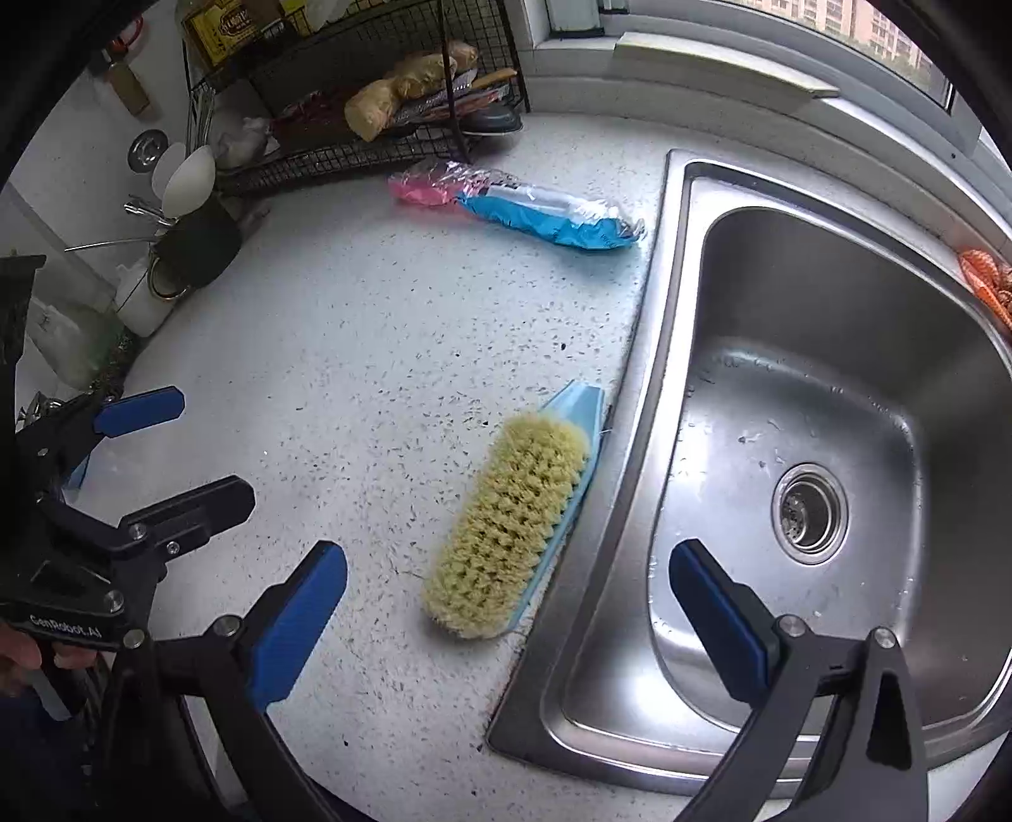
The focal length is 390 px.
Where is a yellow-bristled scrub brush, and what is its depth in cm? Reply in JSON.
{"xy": [522, 506], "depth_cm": 13.3}
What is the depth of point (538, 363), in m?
0.184
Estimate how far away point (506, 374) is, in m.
0.185
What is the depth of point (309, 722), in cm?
13.5
